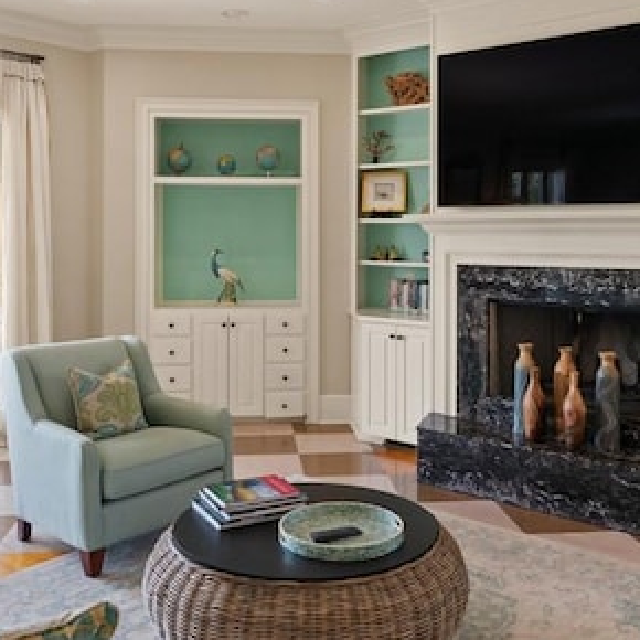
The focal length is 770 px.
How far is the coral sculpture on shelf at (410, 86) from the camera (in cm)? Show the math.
Edge pixels: (385, 87), (430, 87)
Actual span ~ 31.0 cm
Apparent span = 430 - 385 = 45 px
Depth = focal length * actual span / apparent span = 770 * 31.0 / 45 = 530.4 cm
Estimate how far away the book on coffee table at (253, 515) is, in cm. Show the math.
Edge pixels: (191, 502), (298, 506)
Actual span ~ 35.5 cm
Apparent span = sqrt((298 - 191)**2 + (506 - 502)**2) = 107 px
Depth = focal length * actual span / apparent span = 770 * 35.5 / 107 = 255.5 cm
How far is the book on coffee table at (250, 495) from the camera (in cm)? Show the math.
Edge pixels: (199, 500), (295, 485)
Actual span ~ 33.1 cm
Apparent span = sqrt((295 - 199)**2 + (500 - 485)**2) = 97 px
Depth = focal length * actual span / apparent span = 770 * 33.1 / 97 = 262.8 cm
